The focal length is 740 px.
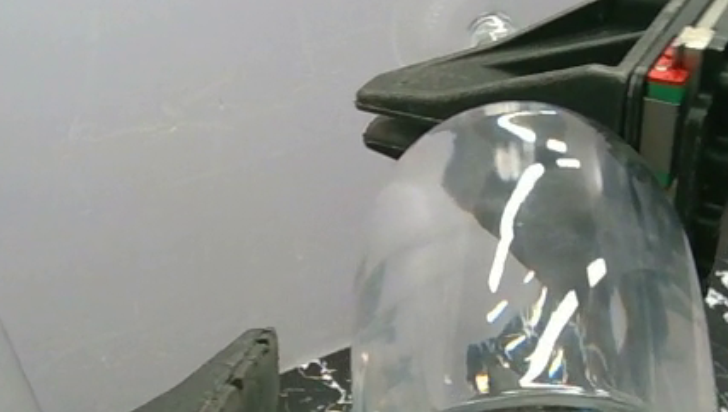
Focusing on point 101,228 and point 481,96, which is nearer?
point 481,96

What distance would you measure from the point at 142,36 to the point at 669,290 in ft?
1.614

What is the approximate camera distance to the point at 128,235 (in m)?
0.608

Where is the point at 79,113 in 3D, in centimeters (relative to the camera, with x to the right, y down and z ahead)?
(-20.9, -6.7, 55.4)

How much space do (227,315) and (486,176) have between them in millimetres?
567

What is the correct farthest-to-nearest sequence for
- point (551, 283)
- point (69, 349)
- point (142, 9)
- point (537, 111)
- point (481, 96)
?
point (69, 349) > point (142, 9) > point (481, 96) > point (537, 111) > point (551, 283)

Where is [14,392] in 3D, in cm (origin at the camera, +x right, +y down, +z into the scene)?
(-29.5, 15.8, 61.8)

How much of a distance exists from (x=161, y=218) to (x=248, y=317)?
0.442 ft

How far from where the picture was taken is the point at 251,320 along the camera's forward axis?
694mm

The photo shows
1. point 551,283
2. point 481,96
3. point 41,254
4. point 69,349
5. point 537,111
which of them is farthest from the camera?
point 69,349

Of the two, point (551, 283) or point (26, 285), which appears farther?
point (26, 285)

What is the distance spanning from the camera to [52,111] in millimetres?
545

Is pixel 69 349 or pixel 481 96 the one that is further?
pixel 69 349

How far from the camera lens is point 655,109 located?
16.3cm

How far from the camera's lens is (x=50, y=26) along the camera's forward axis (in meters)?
0.523

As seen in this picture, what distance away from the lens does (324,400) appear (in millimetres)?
694

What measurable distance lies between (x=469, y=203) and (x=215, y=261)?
53.6 cm

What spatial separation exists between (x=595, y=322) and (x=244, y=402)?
0.194 ft

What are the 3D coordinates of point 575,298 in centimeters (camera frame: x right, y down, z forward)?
(3.6, 1.6, 12.3)

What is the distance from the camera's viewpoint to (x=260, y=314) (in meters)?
0.696

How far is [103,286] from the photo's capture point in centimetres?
61.6

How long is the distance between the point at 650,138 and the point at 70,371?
587 millimetres

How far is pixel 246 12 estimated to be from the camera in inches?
22.77
